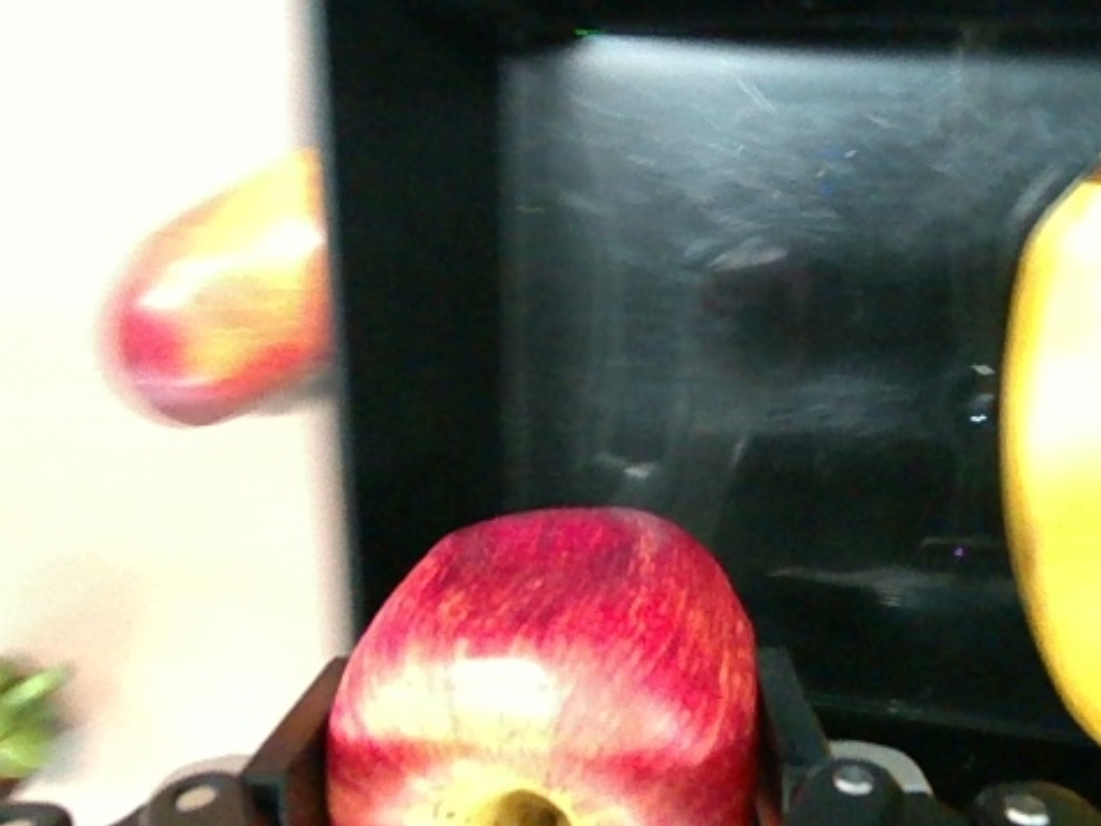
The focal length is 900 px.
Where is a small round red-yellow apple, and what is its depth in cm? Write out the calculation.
Location: (542, 697)
Endpoints: (334, 703), (757, 703)
Size in pixels = 757 − 334 = 423 px
Actual size ≈ 6.1 cm
Distance = focal length × actual size ÷ size in pixels = 900 × 6.1 ÷ 423 = 13.0 cm
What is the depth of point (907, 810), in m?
0.11
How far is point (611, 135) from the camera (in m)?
0.27
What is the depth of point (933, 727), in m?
0.29
